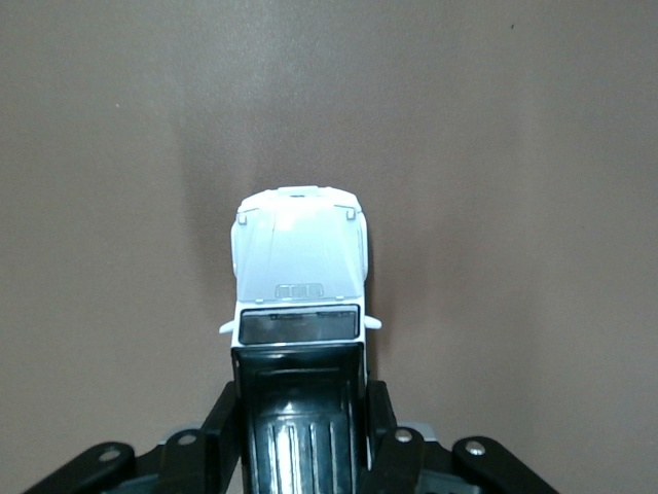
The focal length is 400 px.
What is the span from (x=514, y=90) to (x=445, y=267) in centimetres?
7.9

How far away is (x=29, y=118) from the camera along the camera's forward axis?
16.3 cm

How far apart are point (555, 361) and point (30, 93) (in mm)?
255

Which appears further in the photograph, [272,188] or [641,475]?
[641,475]

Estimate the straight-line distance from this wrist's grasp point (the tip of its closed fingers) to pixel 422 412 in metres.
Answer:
0.06

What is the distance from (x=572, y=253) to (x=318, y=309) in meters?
0.12

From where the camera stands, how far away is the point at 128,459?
0.11 meters

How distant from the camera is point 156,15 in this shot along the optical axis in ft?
0.52

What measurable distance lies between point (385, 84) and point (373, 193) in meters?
0.04

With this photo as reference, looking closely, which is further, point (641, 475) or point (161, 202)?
point (641, 475)

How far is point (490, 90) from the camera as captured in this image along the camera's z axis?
16.5 cm

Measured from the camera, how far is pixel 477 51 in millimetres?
163

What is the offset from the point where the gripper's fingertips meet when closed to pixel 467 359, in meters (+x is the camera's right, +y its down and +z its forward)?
(0.072, -0.013, 0.016)

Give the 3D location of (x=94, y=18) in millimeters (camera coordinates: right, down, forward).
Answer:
(-96, -94, 159)

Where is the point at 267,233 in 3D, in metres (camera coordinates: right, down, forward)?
(-0.023, -0.007, 0.146)

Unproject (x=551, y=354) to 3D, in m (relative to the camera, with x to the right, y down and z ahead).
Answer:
(0.100, 0.047, 0.181)

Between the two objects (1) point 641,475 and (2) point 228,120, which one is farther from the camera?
(1) point 641,475

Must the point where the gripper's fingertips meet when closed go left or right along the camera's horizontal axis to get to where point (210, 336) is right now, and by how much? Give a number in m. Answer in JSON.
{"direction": "left", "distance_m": 0.044}

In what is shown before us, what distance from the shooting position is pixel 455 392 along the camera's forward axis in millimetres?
183

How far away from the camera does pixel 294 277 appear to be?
145 millimetres

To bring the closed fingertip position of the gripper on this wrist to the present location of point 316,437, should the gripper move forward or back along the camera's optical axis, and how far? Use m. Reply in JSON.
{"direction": "back", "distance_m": 0.030}

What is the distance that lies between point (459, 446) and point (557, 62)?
0.509 feet

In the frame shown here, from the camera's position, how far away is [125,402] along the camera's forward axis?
0.18m

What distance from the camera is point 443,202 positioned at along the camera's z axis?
17.1 cm

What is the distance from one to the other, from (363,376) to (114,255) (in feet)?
0.39
